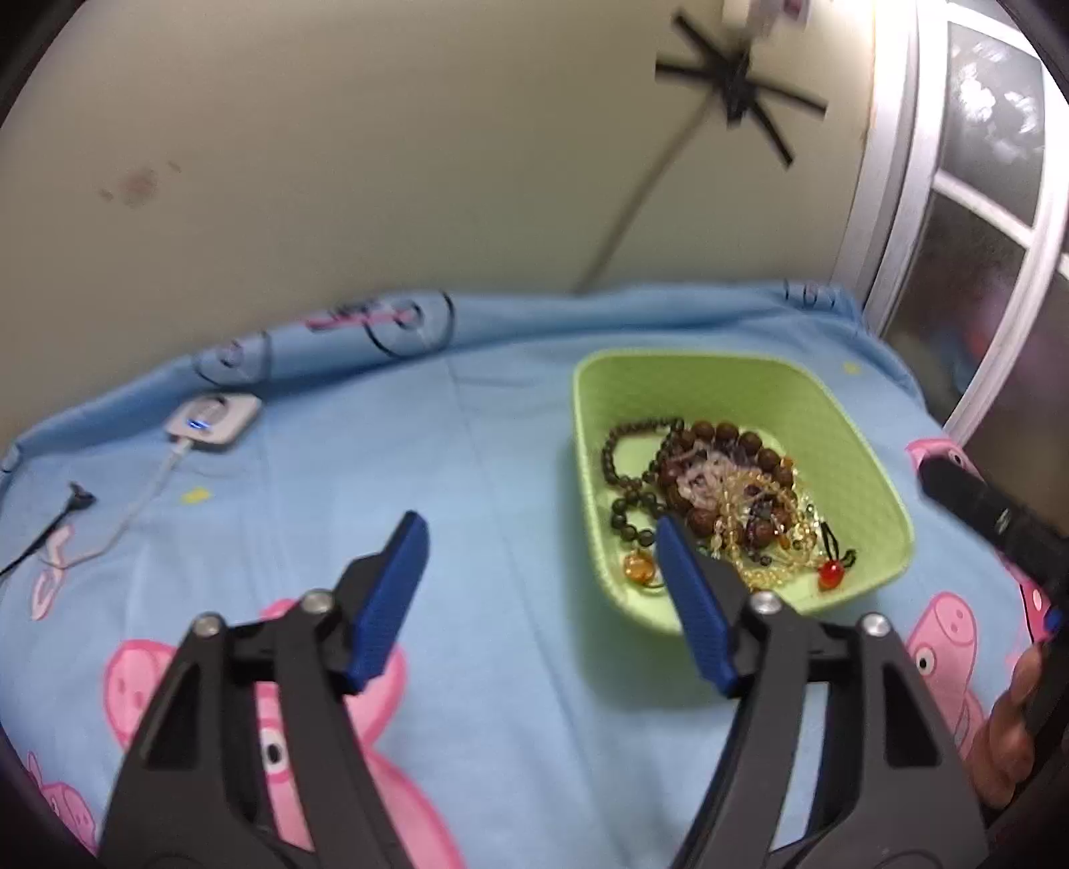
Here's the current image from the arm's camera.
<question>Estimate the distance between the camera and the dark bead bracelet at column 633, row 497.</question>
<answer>The depth is 8.7 inches.</answer>
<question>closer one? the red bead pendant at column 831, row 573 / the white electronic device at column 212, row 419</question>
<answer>The red bead pendant sits closer.</answer>
